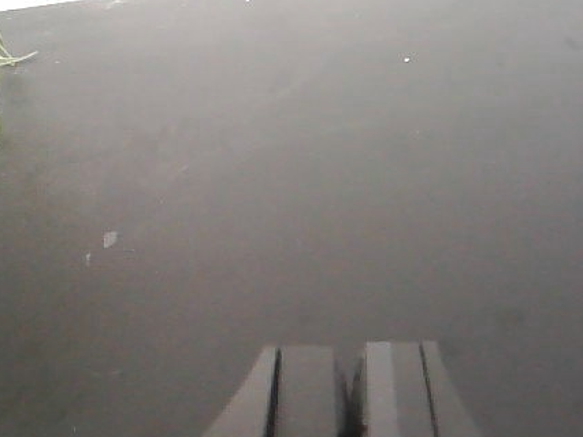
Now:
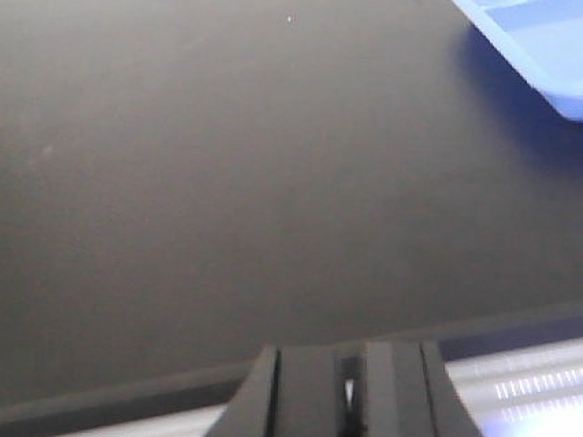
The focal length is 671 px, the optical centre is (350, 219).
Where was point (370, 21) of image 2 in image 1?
[513, 69]
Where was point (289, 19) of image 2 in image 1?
[407, 60]
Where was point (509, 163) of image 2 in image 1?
out of view
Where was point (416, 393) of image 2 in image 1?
on the gripper
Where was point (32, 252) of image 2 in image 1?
[81, 420]
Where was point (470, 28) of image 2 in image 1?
out of view
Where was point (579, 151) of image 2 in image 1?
out of view
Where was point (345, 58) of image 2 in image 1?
[488, 124]
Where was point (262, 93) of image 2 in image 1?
[383, 172]
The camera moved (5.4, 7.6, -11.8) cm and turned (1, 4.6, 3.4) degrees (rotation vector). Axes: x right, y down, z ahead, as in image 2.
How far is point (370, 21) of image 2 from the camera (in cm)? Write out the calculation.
Match in image 1: (513, 69)
Lens distortion: small
Without the rotation = (513, 69) rotated by (-1, -4.6, -3.4) degrees = (448, 76)
Shift in x = 448 - 370 = 78 px
Pixels from centre = 448 - 350 = 98 px
Depth = (focal length * move right - pixels from centre * move ahead) / shift = (671 * 5.4 - 98 * (-11.8)) / 78 = (3623.4 - (-1156.4)) / 78 = 4779.8 / 78 = 61.3 cm
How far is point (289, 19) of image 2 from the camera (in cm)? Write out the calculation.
Match in image 1: (407, 60)
Lens distortion: small
Without the rotation = (407, 60) rotated by (-1, -4.6, -3.4) degrees = (344, 71)
Shift in x = 344 - 289 = 55 px
Pixels from centre = 344 - 350 = -6 px
Depth = (focal length * move right - pixels from centre * move ahead) / shift = (671 * 5.4 - (-6) * (-11.8)) / 55 = (3623.4 - 70.8) / 55 = 3552.6 / 55 = 64.6 cm
